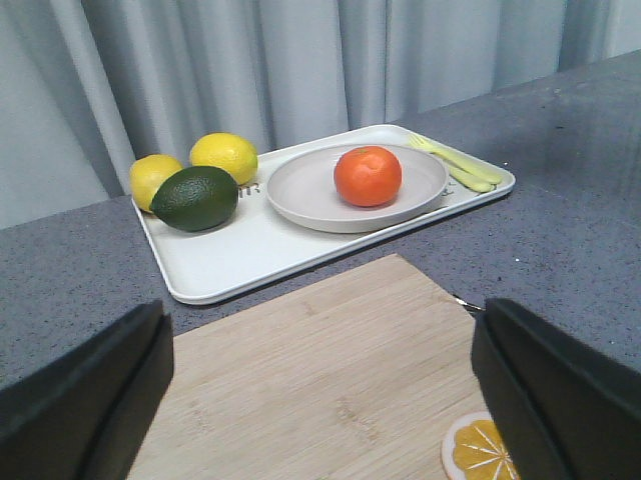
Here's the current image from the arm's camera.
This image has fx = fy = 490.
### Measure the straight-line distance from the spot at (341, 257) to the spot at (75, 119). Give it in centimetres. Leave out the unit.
36.1

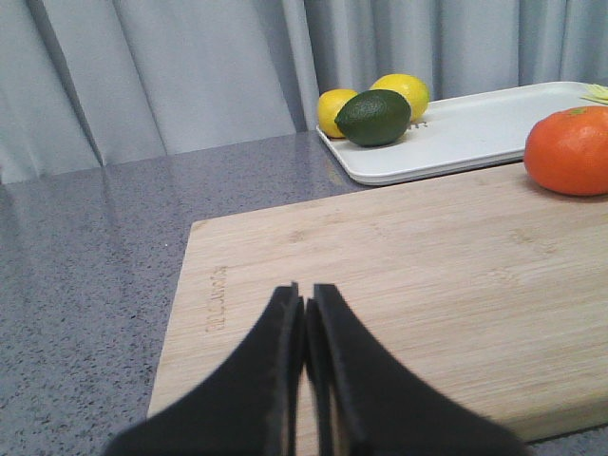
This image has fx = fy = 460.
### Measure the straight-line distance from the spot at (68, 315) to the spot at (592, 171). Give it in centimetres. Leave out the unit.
34.7

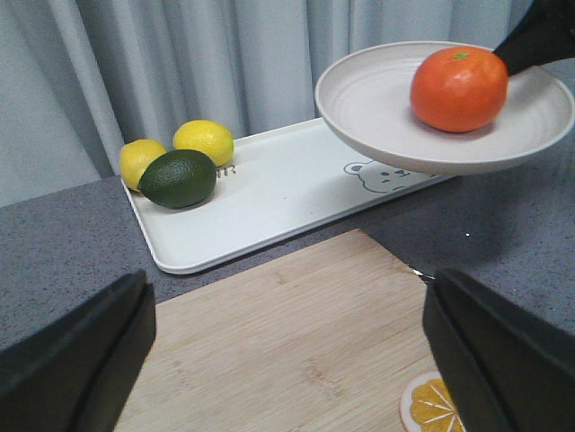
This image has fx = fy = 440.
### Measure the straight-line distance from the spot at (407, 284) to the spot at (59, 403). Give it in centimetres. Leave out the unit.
30.6

